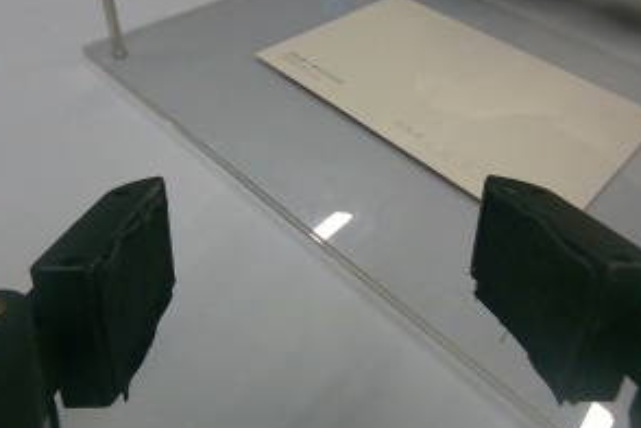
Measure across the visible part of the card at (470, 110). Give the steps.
Real size ~ 18.7 cm
Edge pixels: (303, 33), (612, 176)
Size in the image = sqrt((612 - 303)**2 + (176 - 33)**2) = 340 px
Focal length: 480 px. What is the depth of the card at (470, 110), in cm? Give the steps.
Distance from the camera = focal length * real size / size in the image = 480 * 18.7 / 340 = 26.4 cm
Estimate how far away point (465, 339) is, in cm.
16.4
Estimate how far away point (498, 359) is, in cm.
16.0
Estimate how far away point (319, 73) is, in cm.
26.4
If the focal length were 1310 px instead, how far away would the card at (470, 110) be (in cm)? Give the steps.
Distance from the camera = focal length * real size / size in the image = 1310 * 18.7 / 340 = 72.0 cm
